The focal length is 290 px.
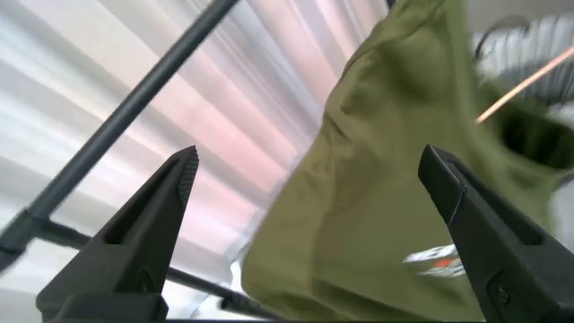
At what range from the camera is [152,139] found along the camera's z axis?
1.113m

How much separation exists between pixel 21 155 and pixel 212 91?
25.84 inches

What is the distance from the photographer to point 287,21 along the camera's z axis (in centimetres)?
128.0

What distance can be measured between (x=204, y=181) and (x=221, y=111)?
32.4 centimetres

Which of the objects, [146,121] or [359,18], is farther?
[359,18]

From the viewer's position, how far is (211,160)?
4.258ft

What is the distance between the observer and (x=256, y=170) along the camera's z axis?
4.910 ft

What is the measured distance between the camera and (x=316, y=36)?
1.398 m

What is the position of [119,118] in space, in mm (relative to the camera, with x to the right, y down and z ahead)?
(-224, -61, 393)

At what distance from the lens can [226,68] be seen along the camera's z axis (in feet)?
3.950

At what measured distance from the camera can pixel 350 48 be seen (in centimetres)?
155.4

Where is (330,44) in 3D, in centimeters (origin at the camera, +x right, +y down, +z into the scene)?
(22.9, -60.4, 147.2)

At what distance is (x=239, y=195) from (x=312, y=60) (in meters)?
0.763

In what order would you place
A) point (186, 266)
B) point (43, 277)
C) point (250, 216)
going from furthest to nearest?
1. point (250, 216)
2. point (186, 266)
3. point (43, 277)

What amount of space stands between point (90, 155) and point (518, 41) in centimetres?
116.3

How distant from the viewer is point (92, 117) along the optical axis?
0.970m

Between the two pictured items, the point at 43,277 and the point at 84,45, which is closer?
the point at 84,45

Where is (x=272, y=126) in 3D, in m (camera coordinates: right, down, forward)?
(-0.065, -0.182, 1.455)

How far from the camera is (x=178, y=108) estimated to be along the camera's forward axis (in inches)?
44.97

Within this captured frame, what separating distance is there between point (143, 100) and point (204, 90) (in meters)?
0.816

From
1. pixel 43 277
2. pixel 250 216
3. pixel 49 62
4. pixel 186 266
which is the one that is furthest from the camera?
pixel 250 216

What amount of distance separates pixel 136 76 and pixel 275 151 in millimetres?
740

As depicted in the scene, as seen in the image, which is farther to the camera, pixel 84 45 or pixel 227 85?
pixel 227 85
